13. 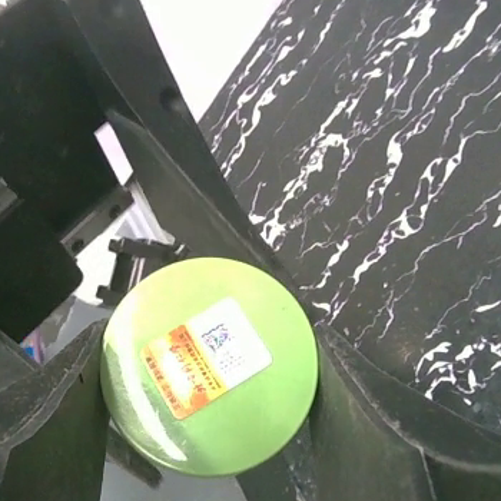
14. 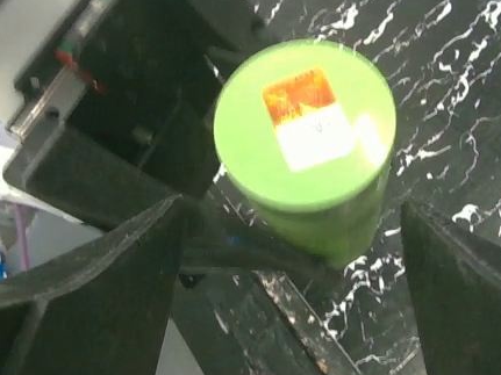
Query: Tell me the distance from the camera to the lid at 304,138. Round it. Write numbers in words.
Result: twelve centimetres
